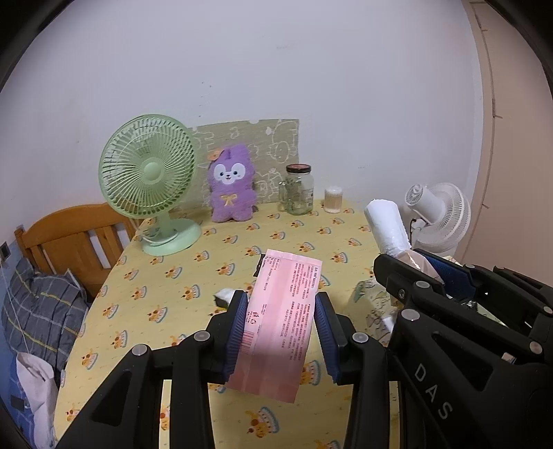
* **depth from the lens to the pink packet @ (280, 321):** 109 mm.
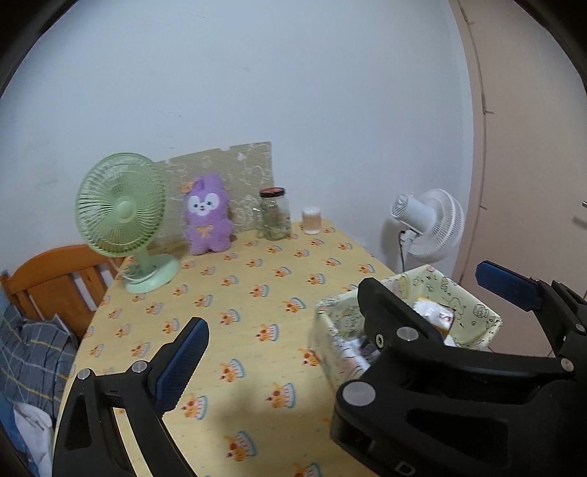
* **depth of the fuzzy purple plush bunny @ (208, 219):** 569 mm.
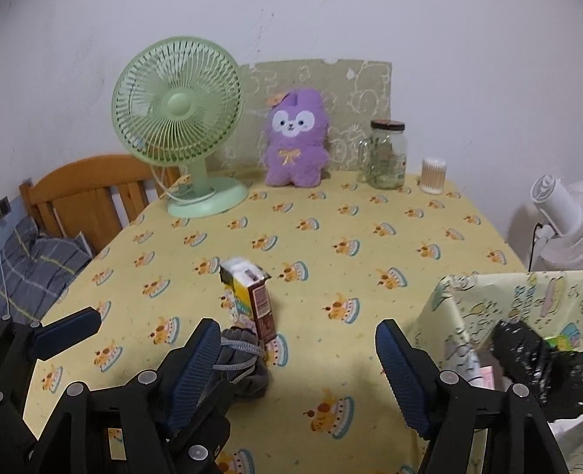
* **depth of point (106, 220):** 784 mm.
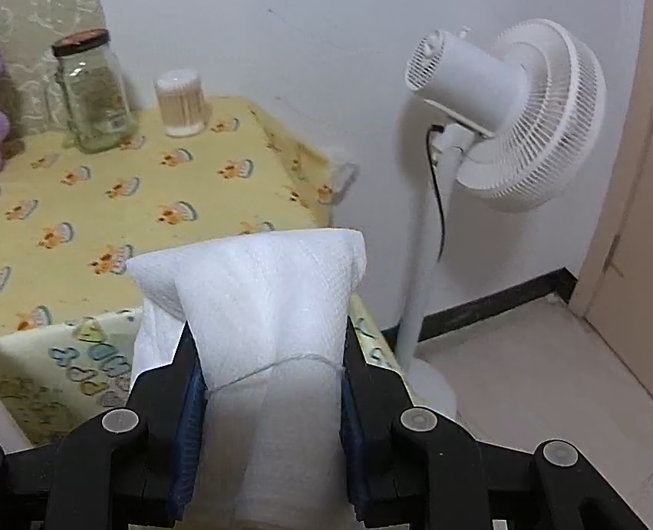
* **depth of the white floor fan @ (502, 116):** 585 mm.
